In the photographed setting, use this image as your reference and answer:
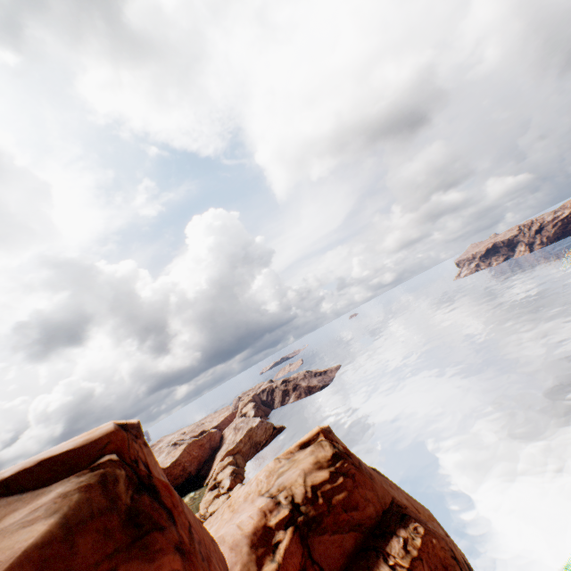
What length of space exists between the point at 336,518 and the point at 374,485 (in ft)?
13.3

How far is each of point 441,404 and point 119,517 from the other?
214 ft

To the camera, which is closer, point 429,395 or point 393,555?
point 393,555

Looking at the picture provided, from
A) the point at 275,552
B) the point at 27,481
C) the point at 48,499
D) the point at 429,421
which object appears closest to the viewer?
the point at 48,499

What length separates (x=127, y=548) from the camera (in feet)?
16.2

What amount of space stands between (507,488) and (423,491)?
10.2 m

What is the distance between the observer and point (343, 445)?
2492 cm

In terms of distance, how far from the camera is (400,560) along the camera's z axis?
1462 cm

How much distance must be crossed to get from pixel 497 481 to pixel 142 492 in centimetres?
4461

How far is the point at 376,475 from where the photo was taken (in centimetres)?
2453

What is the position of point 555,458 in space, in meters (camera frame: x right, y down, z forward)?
(31.46, 20.12, 33.28)

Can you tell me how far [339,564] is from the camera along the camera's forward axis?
1523cm

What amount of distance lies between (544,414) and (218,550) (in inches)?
1990

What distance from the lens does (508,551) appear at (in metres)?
26.9

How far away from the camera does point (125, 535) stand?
510cm

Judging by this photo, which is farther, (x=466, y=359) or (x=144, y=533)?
(x=466, y=359)

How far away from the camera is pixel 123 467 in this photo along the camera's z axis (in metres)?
6.43

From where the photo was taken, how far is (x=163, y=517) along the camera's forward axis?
576 cm

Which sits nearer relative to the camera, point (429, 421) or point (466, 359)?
point (429, 421)

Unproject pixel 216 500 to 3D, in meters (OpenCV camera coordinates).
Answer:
(-15.21, 47.40, 62.81)

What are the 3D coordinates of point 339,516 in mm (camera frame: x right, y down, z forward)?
(3170, 13543, 16766)

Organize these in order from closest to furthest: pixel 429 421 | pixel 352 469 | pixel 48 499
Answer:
pixel 48 499, pixel 352 469, pixel 429 421

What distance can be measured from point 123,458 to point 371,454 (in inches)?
2277
